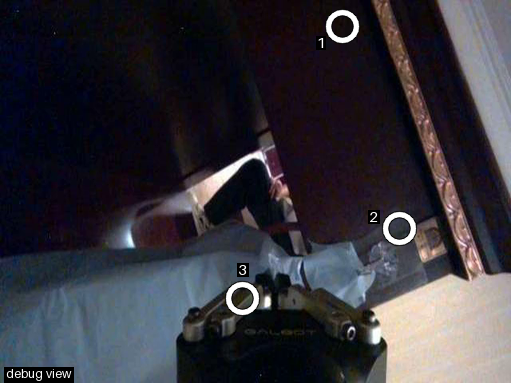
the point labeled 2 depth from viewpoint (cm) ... 28.8
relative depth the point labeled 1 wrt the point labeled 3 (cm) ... 20.8
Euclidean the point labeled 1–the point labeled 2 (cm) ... 21.8
